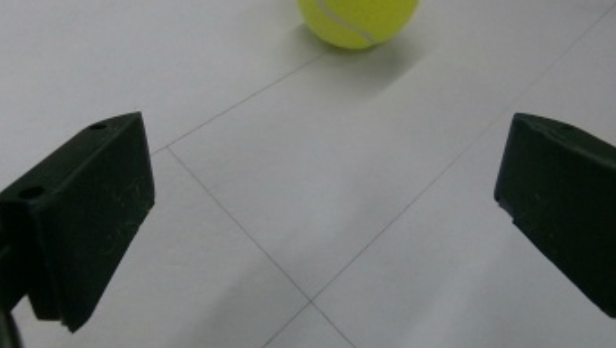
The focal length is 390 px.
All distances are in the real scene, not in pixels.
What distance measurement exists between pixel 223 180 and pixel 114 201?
8.5 centimetres

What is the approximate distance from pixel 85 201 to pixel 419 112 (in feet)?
0.538

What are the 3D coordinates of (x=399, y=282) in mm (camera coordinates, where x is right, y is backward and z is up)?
(33, -144, -40)

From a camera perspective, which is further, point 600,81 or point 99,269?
point 600,81

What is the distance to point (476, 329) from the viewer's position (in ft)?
0.451

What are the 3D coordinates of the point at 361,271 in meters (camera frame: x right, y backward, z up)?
(0.020, -0.145, -0.036)

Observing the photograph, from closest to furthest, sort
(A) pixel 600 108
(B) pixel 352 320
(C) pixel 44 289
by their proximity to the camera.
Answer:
(C) pixel 44 289
(B) pixel 352 320
(A) pixel 600 108

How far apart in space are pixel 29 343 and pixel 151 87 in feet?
0.398

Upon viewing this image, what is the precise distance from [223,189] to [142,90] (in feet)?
0.242

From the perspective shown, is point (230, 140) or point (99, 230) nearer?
point (99, 230)

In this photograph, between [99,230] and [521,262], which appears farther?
[521,262]

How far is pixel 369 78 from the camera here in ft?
0.685

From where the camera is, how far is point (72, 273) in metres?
0.066

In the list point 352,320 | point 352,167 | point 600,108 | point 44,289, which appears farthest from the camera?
point 600,108

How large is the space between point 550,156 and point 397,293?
0.079m

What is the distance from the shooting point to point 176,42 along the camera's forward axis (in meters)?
0.215

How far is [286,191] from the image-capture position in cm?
16.3

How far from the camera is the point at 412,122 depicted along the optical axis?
0.193m

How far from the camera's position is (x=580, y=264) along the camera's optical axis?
0.074 meters

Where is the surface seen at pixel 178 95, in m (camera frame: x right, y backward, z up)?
(-0.064, -0.190, 0.039)

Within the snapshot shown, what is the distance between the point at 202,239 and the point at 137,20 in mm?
152

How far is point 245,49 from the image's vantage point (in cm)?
21.5

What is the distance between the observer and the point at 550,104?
0.209m
